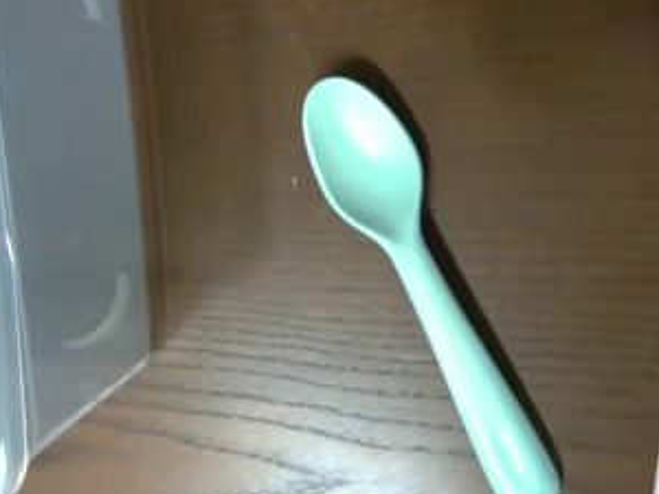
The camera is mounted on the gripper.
### does the camera sit more than 56 centimetres from the spot at pixel [372, 286]
True or false?
false

### distance from camera to the spot at pixel [587, 69]?
22.2 centimetres

### Need depth of the spot at pixel [198, 104] from the camera.
25.1 centimetres

### Taking depth into account, what's the distance between the spot at pixel [372, 286] and the spot at pixel [106, 102]?
11.1 centimetres

### distance from camera to the spot at pixel [106, 102]?
25.0 centimetres

